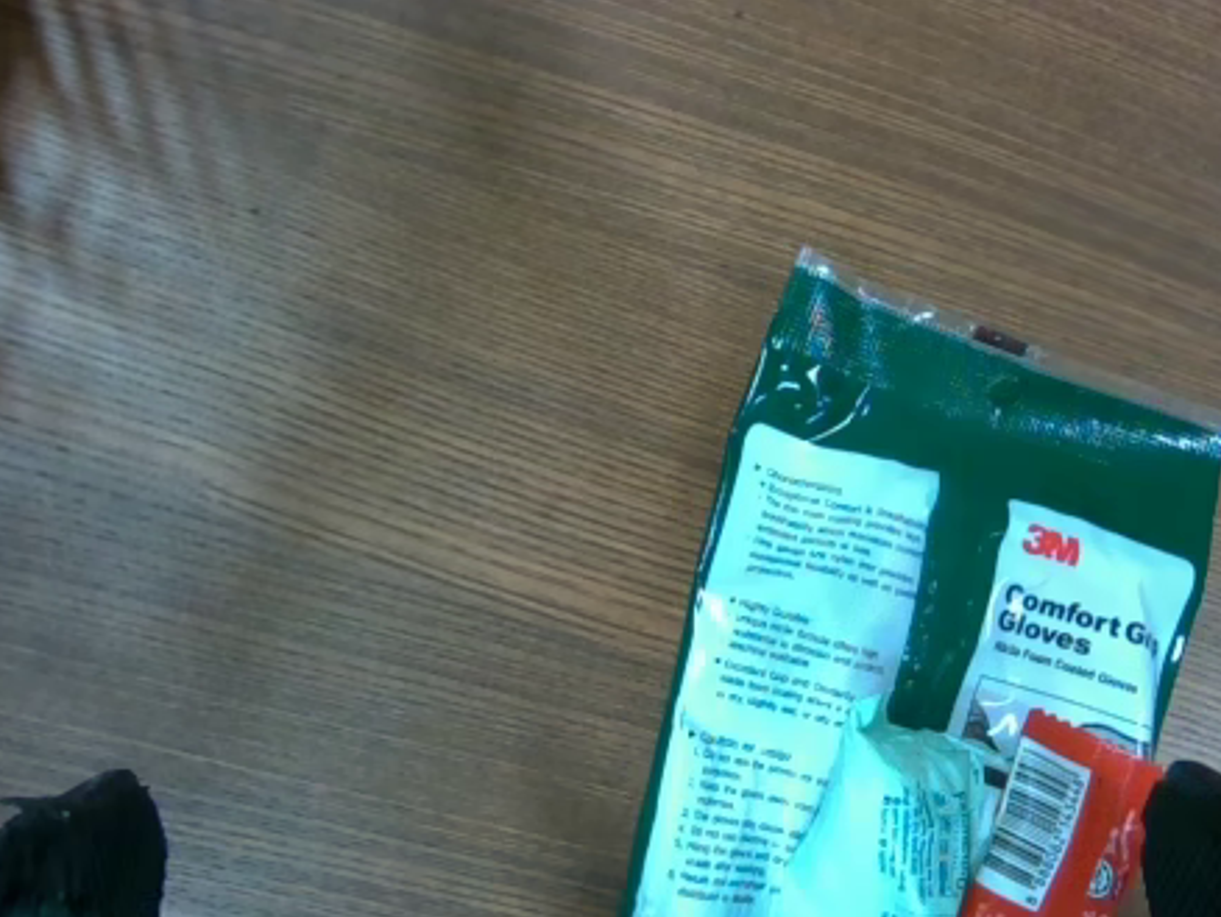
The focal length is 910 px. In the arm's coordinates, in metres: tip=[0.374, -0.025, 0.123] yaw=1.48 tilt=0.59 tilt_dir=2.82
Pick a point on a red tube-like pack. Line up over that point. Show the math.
Red tube-like pack: at (1066, 851)
Going straight down, the gripper lands at: (588, 697)
Error right in the picture: about 0.097 m
Error up in the picture: about -0.028 m
Picture right, in the arm's axes = (cos(yaw), sin(yaw)) = (cos(1.48), sin(1.48)) = (0.091, 0.996)
Picture up, in the arm's axes = (-sin(yaw), cos(yaw)) = (-0.996, 0.091)
Move = error right * picture right + error up * picture up = 0.097 * (0.091, 0.996) + (-0.028) * (-0.996, 0.091) = (0.037, 0.094) m
New position = tip + move = (0.374, -0.025) + (0.037, 0.094) = (0.411, 0.069) m
Distance to move = sqrt(0.037^2 + 0.094^2) = 0.101 m
Lined up to begin with (within 0.02 m)? 0.101 >= 0.02, so no
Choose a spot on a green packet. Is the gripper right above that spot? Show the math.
Green packet: at (960, 544)
Going straight down, the gripper lands at: (588, 697)
Error right in the picture: about 0.094 m
Error up in the picture: about 0.039 m
Picture right, in the arm's axes = (cos(yaw), sin(yaw)) = (cos(1.48), sin(1.48)) = (0.091, 0.996)
Picture up, in the arm's axes = (-sin(yaw), cos(yaw)) = (-0.996, 0.091)
Move = error right * picture right + error up * picture up = 0.094 * (0.091, 0.996) + 0.039 * (-0.996, 0.091) = (-0.030, 0.097) m
New position = tip + move = (0.374, -0.025) + (-0.030, 0.097) = (0.344, 0.072) m
Distance to move = sqrt((-0.030)^2 + 0.097^2) = 0.102 m
Lined up (within 0.02 m)? 0.102 >= 0.02, so no
